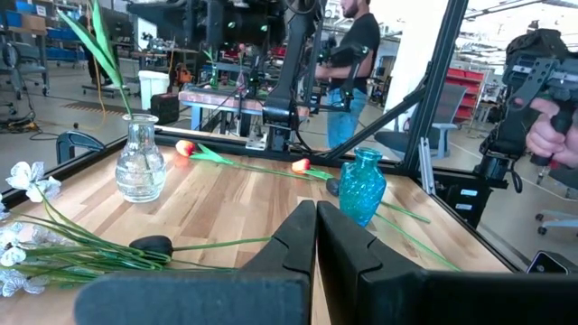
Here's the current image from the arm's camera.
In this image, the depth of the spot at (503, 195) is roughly 11.4 feet.
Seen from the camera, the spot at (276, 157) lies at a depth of 2.5 feet.
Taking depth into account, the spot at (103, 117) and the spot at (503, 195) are 17.0 feet apart.
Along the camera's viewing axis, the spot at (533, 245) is 8.0 feet out.
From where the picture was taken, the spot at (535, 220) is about 9.6 feet away.
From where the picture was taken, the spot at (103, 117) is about 12.8 feet away.
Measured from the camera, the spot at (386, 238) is 1.6 feet away.
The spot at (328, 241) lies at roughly 0.3 feet from the camera.
